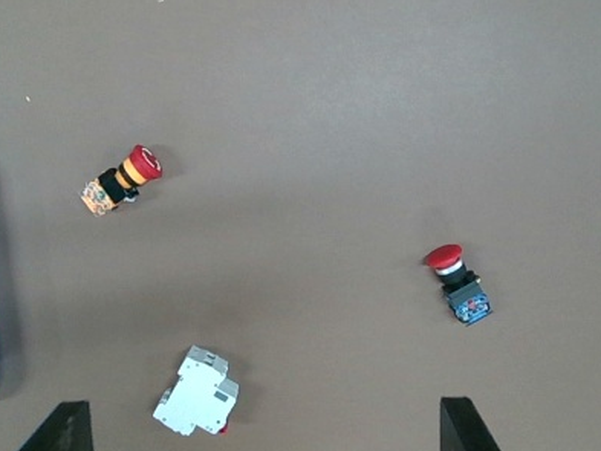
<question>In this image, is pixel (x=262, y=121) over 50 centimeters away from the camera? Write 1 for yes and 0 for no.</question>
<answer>1</answer>
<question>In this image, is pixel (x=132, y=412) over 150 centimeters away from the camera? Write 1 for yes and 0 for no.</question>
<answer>0</answer>
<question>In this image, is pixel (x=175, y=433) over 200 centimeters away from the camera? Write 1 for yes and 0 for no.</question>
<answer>0</answer>
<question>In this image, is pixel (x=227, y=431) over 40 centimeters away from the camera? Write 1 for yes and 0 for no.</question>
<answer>1</answer>
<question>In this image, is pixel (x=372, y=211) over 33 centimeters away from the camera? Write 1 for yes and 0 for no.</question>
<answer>1</answer>
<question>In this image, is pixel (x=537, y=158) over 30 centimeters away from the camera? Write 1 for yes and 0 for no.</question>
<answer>1</answer>
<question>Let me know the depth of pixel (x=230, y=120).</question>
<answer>59.8 centimeters</answer>
